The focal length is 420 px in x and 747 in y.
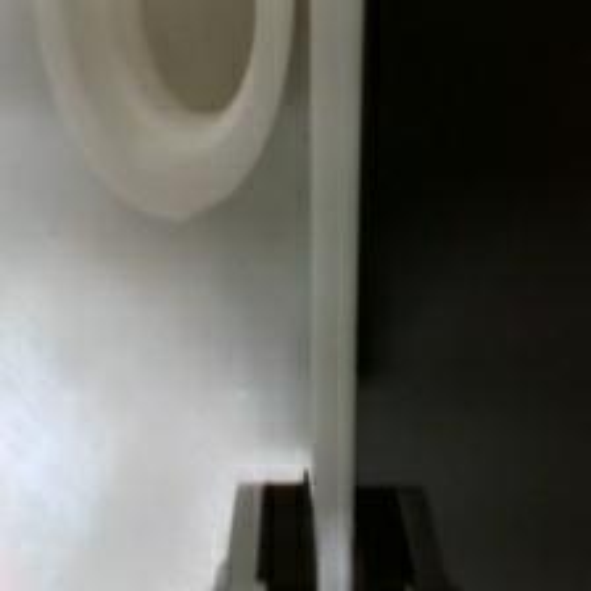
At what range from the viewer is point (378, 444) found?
10.6 cm
